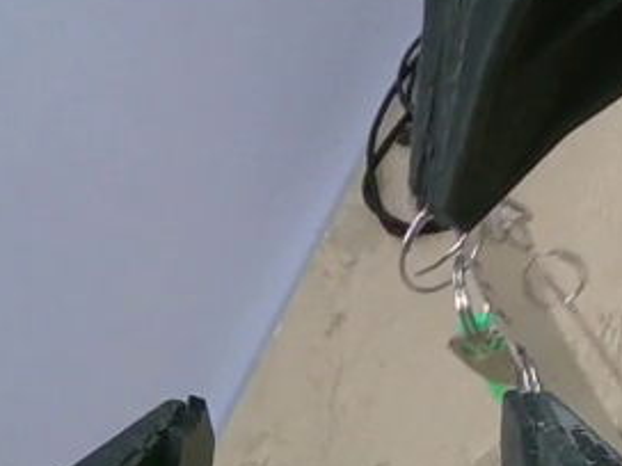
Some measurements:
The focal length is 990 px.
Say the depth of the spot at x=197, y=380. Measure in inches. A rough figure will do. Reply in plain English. Close to 31 in.
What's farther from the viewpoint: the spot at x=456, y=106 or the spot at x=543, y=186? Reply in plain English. The spot at x=543, y=186 is deeper.
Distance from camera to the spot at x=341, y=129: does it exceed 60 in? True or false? false
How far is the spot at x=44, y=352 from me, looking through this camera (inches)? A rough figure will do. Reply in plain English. Maybe 28 in.
